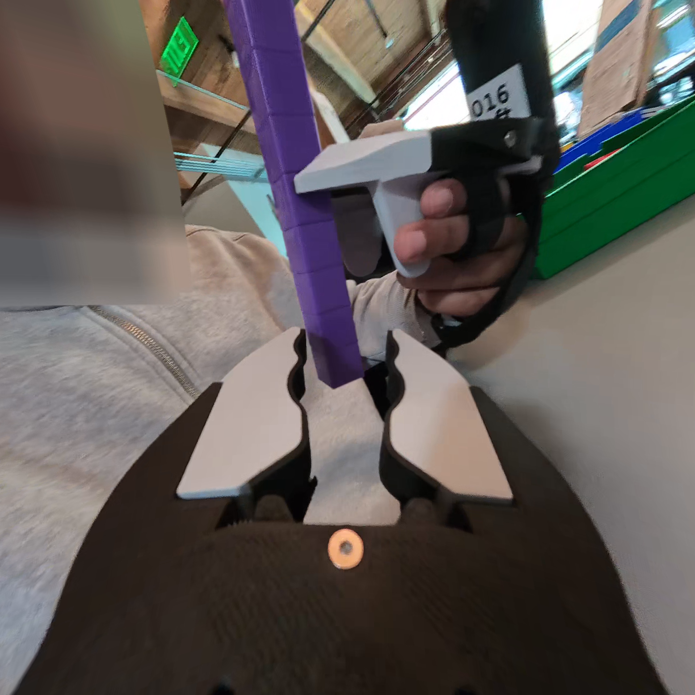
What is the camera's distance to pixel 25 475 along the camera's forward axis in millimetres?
164

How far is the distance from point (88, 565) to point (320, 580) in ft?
0.135

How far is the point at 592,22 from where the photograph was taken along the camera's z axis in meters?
4.221

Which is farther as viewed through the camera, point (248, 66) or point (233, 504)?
point (248, 66)

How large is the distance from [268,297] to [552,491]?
1.111ft

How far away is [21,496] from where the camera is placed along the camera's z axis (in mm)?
157

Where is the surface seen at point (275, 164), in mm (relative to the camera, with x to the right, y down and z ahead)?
(-29, -74, 118)

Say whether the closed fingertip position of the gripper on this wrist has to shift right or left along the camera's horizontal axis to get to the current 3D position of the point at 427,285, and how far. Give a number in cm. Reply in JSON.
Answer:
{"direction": "right", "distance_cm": 5.0}

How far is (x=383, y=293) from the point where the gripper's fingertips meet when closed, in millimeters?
246

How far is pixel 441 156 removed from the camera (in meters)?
0.120

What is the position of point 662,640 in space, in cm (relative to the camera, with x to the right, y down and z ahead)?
(10.8, 10.0, 10.0)

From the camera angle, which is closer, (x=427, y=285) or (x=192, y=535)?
(x=192, y=535)

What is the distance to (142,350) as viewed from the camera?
23.3 cm

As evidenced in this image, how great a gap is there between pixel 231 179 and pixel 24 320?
486.0 centimetres

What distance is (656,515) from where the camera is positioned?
0.422 feet

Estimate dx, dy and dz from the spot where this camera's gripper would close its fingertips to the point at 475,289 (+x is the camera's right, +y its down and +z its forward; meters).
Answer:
(0.079, -0.029, 0.033)

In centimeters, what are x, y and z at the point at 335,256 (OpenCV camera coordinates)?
(-0.6, -4.2, 13.5)

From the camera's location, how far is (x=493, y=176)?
0.445 feet

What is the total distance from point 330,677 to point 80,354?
25.7 cm

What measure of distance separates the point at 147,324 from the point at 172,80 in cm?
393.0

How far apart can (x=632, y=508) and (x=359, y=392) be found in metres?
0.232

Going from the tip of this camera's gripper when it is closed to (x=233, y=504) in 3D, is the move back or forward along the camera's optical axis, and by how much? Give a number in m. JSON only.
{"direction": "back", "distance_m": 0.084}

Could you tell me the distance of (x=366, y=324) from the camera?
1.294ft

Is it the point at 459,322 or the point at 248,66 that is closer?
the point at 248,66

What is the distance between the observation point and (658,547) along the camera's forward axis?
0.120 metres

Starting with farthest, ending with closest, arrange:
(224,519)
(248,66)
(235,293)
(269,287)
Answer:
(269,287)
(235,293)
(248,66)
(224,519)

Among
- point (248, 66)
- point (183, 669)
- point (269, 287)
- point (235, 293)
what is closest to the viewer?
point (183, 669)
